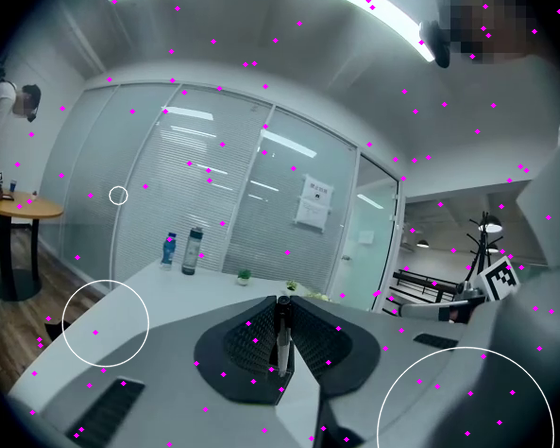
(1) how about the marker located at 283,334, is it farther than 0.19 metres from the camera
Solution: no
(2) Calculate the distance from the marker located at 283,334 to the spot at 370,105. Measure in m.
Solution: ~2.87 metres
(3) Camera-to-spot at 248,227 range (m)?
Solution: ~1.22 metres
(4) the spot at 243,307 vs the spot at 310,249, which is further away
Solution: the spot at 310,249
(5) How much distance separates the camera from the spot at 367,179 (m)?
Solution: ~1.71 metres
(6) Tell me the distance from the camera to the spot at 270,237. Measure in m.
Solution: ~1.26 metres
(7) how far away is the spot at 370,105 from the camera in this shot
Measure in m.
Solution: ~1.63 metres
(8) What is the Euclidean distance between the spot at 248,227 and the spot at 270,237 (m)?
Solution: ~0.21 metres
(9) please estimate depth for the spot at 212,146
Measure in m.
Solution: ~1.15 metres
